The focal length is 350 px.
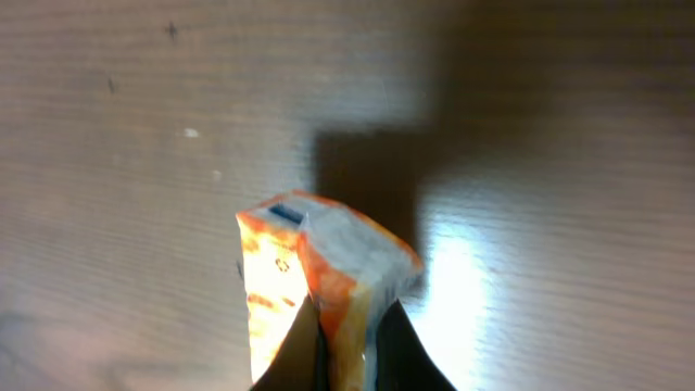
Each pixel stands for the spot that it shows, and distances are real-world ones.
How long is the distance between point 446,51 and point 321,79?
0.037 meters

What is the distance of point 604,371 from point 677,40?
0.329 feet

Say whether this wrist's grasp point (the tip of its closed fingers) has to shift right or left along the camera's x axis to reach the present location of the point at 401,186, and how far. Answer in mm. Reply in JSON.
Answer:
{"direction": "right", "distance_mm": 18}

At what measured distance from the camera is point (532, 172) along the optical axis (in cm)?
9.9

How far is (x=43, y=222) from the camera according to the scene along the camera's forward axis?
179 mm

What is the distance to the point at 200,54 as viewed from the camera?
4.58 inches

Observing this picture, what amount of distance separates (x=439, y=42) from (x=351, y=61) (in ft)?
0.082

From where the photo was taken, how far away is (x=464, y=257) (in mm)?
115

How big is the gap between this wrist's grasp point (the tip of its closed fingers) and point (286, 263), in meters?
0.022

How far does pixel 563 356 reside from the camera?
0.385 ft

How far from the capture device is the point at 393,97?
4.04 inches

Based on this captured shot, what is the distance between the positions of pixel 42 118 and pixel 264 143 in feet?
0.354

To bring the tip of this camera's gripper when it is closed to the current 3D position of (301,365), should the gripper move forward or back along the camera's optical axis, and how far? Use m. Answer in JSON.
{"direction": "back", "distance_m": 0.036}

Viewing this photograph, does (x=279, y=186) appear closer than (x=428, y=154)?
No

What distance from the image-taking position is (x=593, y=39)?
83 millimetres

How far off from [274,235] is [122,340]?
0.545ft

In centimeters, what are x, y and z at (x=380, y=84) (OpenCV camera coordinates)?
(1.1, -3.2, 10.2)

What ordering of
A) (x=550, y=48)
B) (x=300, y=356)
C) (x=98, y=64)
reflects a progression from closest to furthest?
(x=300, y=356)
(x=550, y=48)
(x=98, y=64)

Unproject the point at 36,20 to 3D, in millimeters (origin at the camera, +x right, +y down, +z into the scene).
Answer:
(-116, -66, 132)

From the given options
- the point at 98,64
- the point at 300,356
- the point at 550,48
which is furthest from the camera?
the point at 98,64

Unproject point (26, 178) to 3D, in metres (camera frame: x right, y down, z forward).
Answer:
(-0.155, -0.007, 0.170)

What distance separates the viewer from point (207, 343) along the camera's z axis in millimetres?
175

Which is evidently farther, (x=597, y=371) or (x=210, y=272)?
(x=210, y=272)

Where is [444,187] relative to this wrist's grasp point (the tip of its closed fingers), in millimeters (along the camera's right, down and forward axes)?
(31, -37, 13)

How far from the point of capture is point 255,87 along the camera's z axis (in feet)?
0.377

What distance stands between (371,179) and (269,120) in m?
0.039
